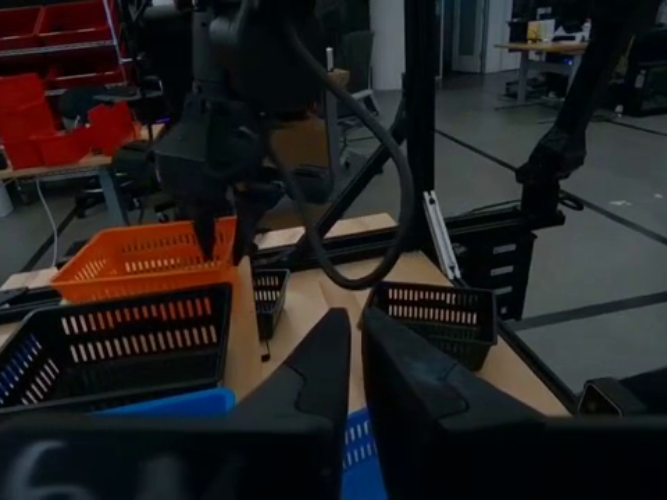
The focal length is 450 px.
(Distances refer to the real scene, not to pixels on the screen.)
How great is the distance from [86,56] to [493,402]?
4.615 meters

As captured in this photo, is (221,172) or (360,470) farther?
(360,470)

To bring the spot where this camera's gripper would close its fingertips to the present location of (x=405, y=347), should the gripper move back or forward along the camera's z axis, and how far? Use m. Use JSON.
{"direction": "back", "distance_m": 0.027}

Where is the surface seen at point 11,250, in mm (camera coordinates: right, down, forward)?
(-2345, 6, 3178)

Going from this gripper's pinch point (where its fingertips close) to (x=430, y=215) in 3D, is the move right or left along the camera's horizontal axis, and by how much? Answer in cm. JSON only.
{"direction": "right", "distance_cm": 15.5}

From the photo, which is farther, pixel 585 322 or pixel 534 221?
pixel 585 322

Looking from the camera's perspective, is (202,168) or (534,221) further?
(534,221)

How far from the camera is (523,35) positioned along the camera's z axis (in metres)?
6.157

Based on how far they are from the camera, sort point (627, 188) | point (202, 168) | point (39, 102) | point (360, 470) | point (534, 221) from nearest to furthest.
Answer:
point (202, 168)
point (360, 470)
point (534, 221)
point (39, 102)
point (627, 188)

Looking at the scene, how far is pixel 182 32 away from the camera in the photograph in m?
0.490

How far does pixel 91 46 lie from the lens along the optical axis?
12.081 ft

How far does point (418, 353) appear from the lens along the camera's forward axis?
0.080 metres

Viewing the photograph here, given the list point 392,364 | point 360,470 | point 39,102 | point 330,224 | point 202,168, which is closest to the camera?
point 392,364

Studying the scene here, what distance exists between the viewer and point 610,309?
209.8cm

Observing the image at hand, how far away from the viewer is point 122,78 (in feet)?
12.645

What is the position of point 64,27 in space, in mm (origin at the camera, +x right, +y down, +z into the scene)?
(-2273, -1884, 3713)

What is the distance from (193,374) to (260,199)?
148 mm

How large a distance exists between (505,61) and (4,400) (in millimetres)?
7185

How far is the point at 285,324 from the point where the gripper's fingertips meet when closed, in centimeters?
54.7

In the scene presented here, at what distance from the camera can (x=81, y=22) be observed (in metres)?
3.733

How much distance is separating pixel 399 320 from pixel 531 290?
189.7 centimetres

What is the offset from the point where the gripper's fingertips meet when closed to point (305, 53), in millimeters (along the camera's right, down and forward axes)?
(-25, -143, 172)

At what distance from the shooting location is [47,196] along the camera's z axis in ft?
13.574

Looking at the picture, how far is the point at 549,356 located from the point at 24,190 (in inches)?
182.28

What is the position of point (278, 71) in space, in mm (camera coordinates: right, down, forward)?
(-35, -113, 284)

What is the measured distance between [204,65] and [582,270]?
256.6 cm

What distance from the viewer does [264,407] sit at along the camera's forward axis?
0.199 feet
